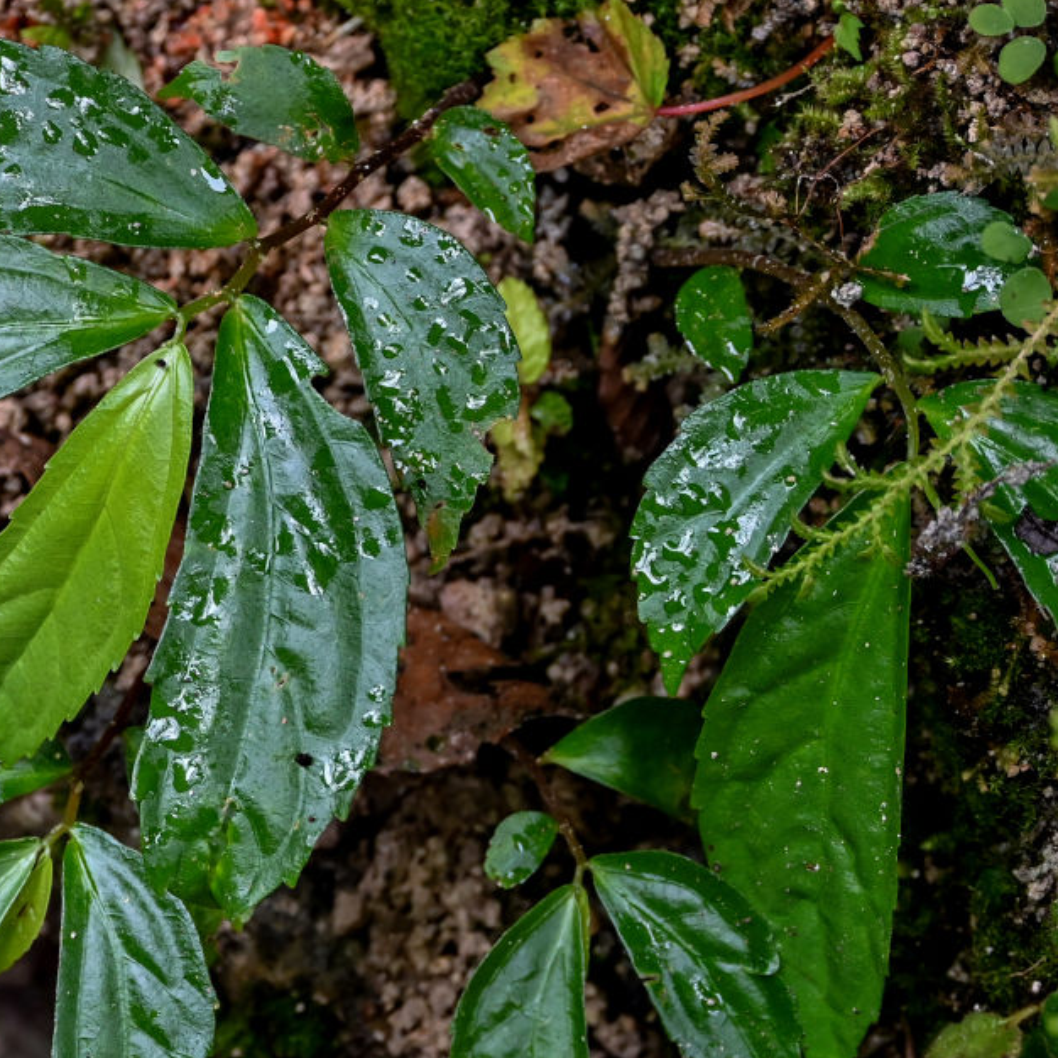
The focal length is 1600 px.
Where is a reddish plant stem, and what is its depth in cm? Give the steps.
Position in the image: (749, 90)
Edge pixels: (658, 115), (832, 46)
Size in pixels = sqrt((832 - 658)^2 + (115 - 46)^2) = 187 px
Real size ≈ 3.0 cm
Depth = focal length * real size / size in pixels = 1600 * 3.0 / 187 = 25.7 cm
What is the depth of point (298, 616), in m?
0.220
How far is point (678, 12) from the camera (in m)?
0.260
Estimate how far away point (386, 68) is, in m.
0.280
